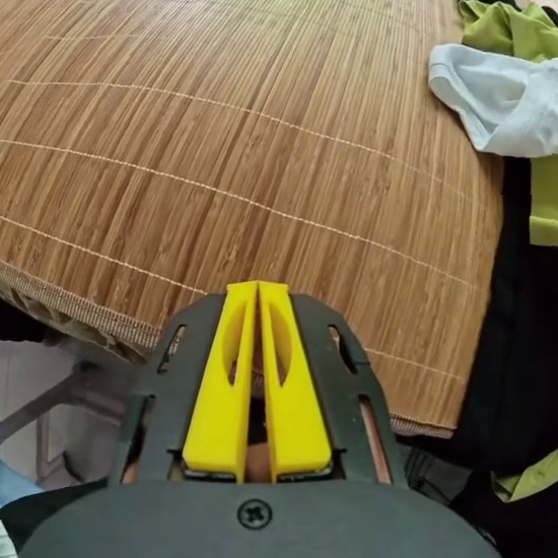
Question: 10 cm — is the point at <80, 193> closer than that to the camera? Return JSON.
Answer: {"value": false}

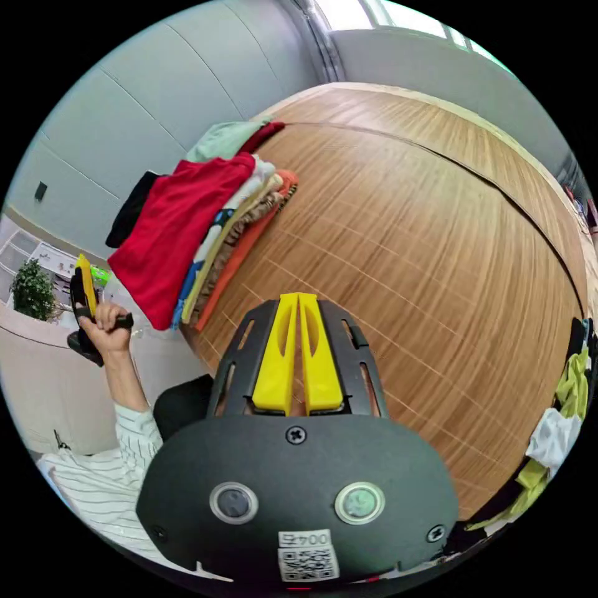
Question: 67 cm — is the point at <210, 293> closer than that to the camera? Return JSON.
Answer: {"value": true}

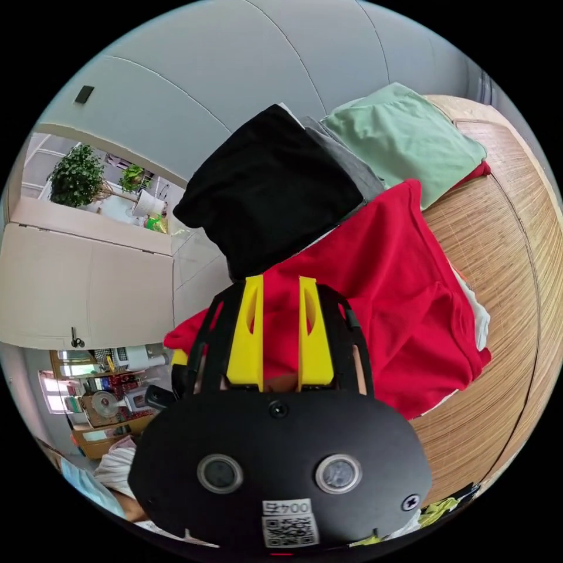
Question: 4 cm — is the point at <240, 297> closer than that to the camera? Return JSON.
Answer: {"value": false}

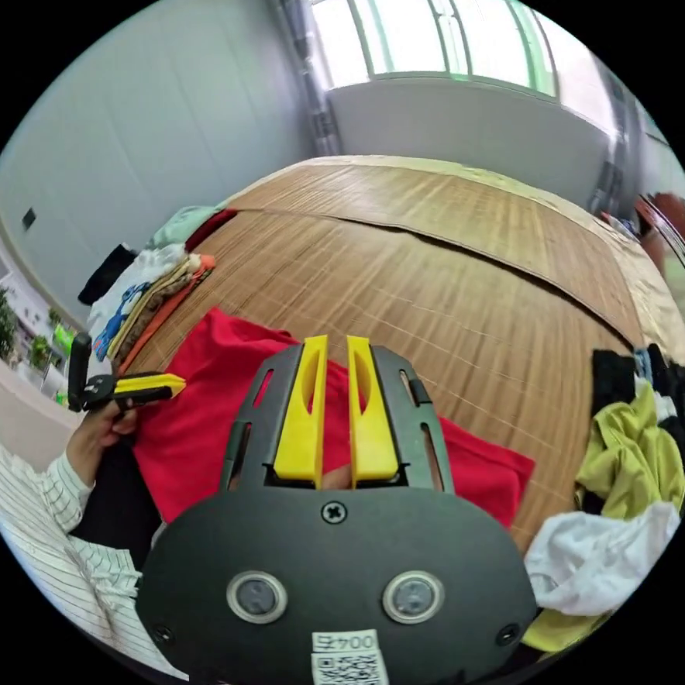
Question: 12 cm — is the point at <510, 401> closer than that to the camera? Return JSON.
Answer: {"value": false}

